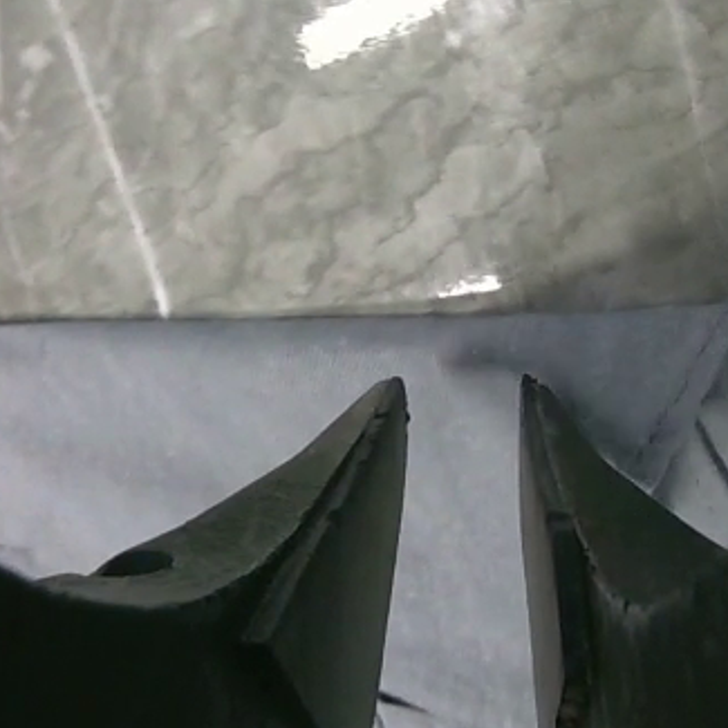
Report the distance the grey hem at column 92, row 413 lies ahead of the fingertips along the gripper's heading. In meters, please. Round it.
about 0.04 m

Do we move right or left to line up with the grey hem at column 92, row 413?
left

